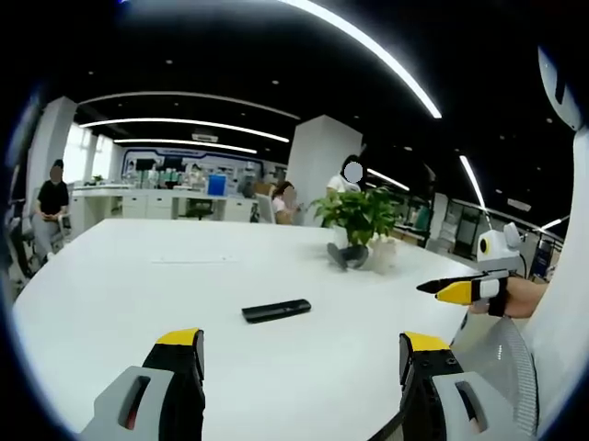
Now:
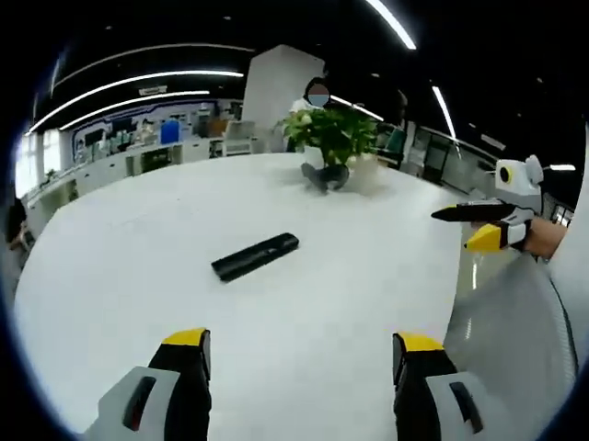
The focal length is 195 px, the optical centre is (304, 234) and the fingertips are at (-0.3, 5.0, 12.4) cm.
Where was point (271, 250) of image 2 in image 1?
[288, 309]
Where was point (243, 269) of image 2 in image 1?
[265, 318]
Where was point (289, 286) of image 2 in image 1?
[296, 337]
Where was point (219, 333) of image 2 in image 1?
[234, 365]
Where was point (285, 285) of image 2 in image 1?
[294, 335]
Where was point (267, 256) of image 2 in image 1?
[285, 313]
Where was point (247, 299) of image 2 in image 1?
[263, 342]
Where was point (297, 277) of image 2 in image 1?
[305, 332]
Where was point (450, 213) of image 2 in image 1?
[432, 287]
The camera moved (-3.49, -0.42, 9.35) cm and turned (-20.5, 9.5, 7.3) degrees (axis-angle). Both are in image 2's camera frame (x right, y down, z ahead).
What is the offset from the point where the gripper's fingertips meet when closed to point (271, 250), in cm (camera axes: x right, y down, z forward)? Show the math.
Same point in image 1: (288, 309)
Lens distortion: too large to triangulate
Estimated depth ~ 30.4 cm
Right of the camera = (x - centre x) * depth / focal length = (271 - 304) * 30.4 / 195 = -5.1 cm
Down from the camera = (y - centre y) * depth / focal length = (250 - 234) * 30.4 / 195 = 2.5 cm
From the fingertips = (right, down, depth) - fingertips = (-5.1, 2.5, 30.4) - (-0.3, 5.0, 12.4) = (-4.8, -2.5, 18.0) cm
Between the fingers? no
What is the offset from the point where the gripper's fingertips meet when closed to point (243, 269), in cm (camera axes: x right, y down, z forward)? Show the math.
Same point in image 1: (265, 318)
Lens distortion: too large to triangulate
Estimated depth ~ 26.9 cm
Right of the camera ~ -8.8 cm
Down from the camera ~ 5.0 cm
From the fingertips = (right, down, depth) - fingertips = (-8.8, 5.0, 26.9) - (-0.3, 5.0, 12.4) = (-8.5, 0.0, 14.5) cm
Between the fingers? no
